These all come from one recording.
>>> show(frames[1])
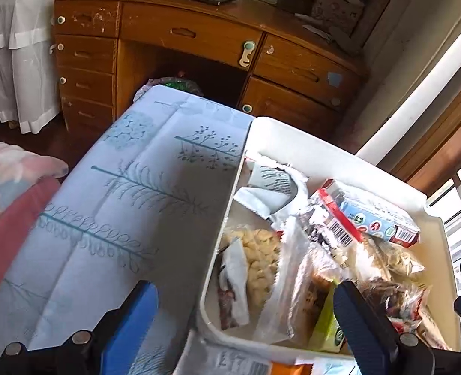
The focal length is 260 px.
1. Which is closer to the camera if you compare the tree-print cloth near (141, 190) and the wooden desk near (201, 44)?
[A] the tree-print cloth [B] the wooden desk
[A]
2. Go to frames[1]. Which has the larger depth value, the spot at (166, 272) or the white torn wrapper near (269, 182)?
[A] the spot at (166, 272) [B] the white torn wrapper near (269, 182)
[B]
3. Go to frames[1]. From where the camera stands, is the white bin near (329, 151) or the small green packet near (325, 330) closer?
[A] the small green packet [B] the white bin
[A]
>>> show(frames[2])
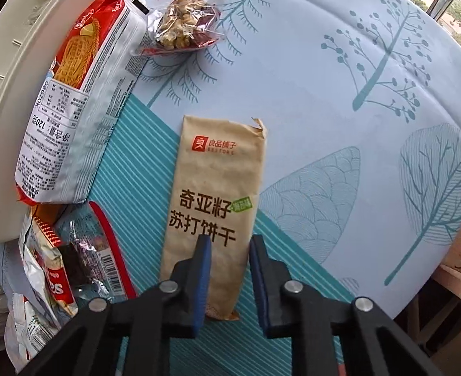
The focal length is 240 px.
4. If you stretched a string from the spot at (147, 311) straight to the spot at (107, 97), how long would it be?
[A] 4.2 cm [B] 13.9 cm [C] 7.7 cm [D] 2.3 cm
[B]
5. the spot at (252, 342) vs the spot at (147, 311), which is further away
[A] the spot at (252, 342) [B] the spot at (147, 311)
[A]
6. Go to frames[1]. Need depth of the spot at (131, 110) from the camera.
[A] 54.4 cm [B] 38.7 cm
[B]
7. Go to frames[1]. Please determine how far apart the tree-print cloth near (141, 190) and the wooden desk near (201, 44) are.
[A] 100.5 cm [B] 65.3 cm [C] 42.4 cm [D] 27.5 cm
[B]
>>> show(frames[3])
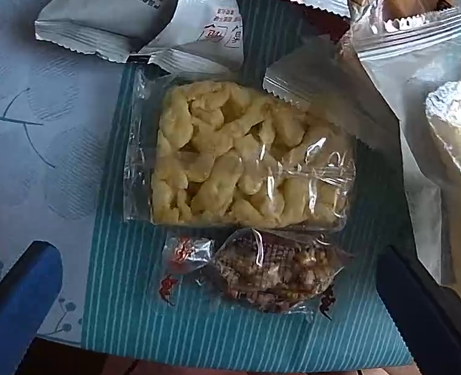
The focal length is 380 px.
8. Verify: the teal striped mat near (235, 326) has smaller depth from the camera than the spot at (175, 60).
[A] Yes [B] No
[B]
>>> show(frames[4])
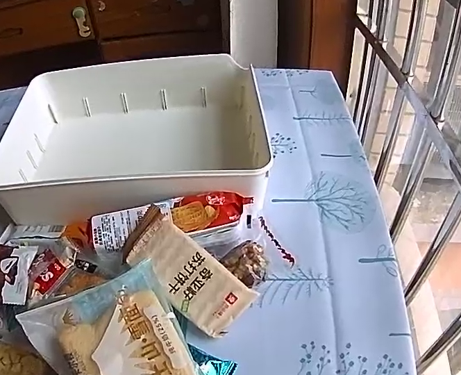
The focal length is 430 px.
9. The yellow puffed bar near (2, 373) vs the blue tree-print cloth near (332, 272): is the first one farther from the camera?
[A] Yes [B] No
[B]
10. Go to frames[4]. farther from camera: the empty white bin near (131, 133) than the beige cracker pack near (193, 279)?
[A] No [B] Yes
[B]
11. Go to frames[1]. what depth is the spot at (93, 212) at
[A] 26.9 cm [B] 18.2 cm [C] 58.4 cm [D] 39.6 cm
[A]
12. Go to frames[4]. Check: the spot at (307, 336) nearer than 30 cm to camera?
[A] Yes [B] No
[B]
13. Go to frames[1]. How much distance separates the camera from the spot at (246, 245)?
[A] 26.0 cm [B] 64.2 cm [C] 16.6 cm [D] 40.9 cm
[A]
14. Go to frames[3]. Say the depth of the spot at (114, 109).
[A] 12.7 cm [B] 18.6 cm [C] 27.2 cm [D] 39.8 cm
[B]
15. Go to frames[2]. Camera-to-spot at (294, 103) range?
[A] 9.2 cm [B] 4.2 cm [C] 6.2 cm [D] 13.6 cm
[D]
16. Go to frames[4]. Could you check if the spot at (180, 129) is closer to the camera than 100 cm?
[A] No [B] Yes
[B]
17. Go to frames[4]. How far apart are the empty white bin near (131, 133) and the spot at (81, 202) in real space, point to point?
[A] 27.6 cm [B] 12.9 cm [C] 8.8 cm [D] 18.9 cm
[D]
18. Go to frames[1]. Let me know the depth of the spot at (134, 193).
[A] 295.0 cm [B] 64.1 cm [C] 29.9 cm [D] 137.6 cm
[C]
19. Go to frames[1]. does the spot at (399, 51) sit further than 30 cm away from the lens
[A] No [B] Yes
[B]
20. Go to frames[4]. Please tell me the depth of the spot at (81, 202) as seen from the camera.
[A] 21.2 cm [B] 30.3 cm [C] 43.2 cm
[C]
